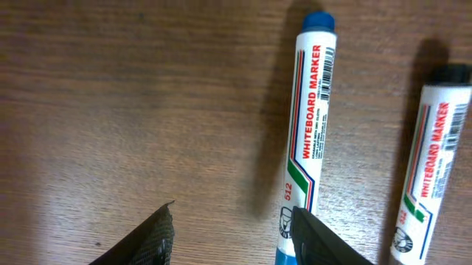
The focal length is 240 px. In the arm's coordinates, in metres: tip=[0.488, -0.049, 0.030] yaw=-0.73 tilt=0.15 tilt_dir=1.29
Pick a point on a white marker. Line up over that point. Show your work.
White marker: at (446, 93)
Where the gripper would land: (238, 173)
Error right in the image ≈ 0.086 m
Error up in the image ≈ 0.048 m
Image right, in the arm's axes = (cos(yaw), sin(yaw)) = (cos(-0.73), sin(-0.73)) = (0.745, -0.667)
Image up, in the arm's axes = (-sin(yaw), cos(yaw)) = (0.667, 0.745)
Move = error right × image right + error up × image up = 0.086 × (0.745, -0.667) + 0.048 × (0.667, 0.745) = (0.096, -0.022) m
Target = tip + move = (0.488, -0.049) + (0.096, -0.022) = (0.584, -0.071) m
Distance to move = √(0.096² + (-0.022)²) = 0.098 m
Lined up already (within 0.02 m)? 0.098 ≥ 0.02, so no
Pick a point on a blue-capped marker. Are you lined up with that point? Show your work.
Blue-capped marker: at (317, 37)
Where the gripper would land: (238, 173)
Error right in the image ≈ 0.031 m
Error up in the image ≈ 0.069 m
Image right, in the arm's axes = (cos(yaw), sin(yaw)) = (cos(-0.73), sin(-0.73)) = (0.745, -0.667)
Image up, in the arm's axes = (-sin(yaw), cos(yaw)) = (0.667, 0.745)
Move = error right × image right + error up × image up = 0.031 × (0.745, -0.667) + 0.069 × (0.667, 0.745) = (0.069, 0.031) m
Target = tip + move = (0.488, -0.049) + (0.069, 0.031) = (0.557, -0.018) m
Distance to move = √(0.069² + 0.031²) = 0.076 m
Lined up (within 0.02 m)? 0.076 ≥ 0.02, so no
